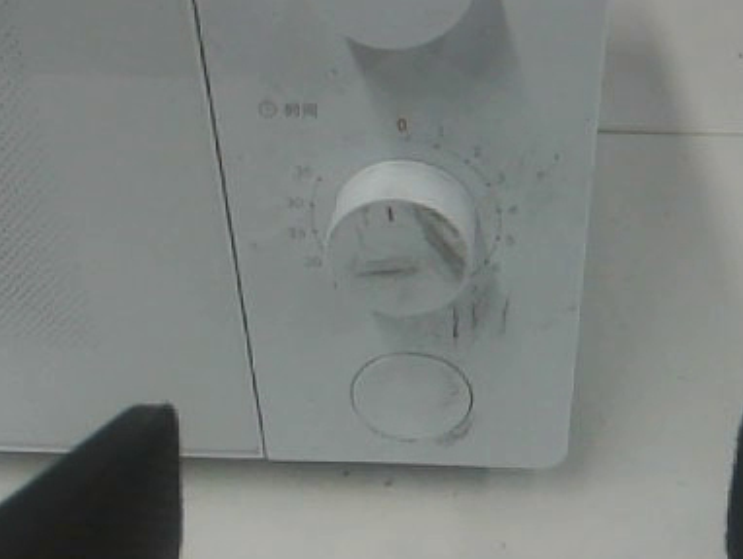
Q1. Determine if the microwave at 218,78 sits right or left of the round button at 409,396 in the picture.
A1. left

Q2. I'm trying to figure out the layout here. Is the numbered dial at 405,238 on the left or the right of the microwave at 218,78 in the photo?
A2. right

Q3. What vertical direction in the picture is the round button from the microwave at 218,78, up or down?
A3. down

